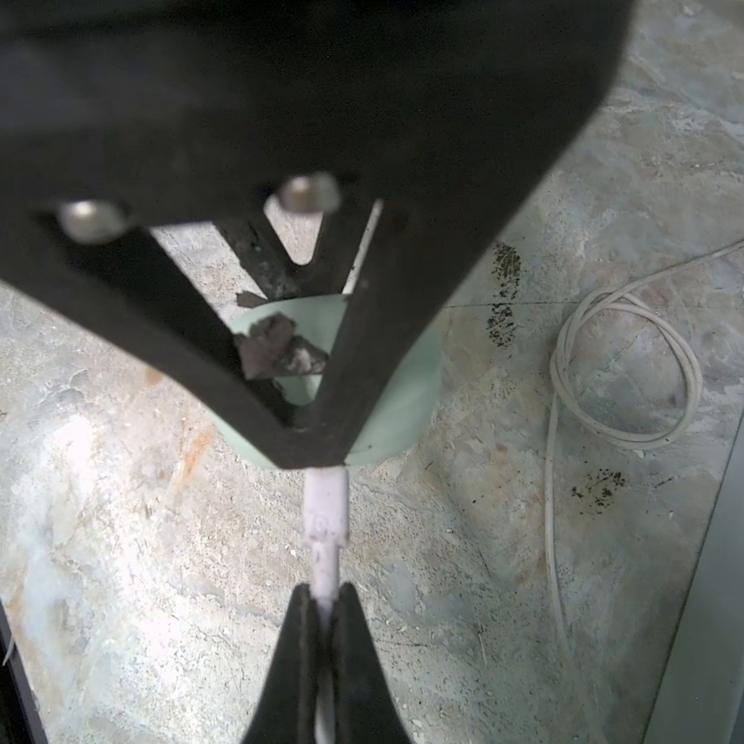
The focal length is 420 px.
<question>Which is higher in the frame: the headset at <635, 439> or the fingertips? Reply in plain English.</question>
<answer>The headset at <635, 439> is higher in the frame.</answer>
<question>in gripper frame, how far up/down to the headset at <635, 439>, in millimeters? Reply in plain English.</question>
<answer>The up/down offset of the headset at <635, 439> from the tool axis, in the gripper's own frame, is 26 millimeters down.</answer>
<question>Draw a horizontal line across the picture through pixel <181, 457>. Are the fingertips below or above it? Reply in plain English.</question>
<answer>The fingertips appear below pixel <181, 457> in the picture.</answer>
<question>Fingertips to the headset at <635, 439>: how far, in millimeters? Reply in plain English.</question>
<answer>The gap between the jaw tips and the headset at <635, 439> is about 177 millimeters.</answer>
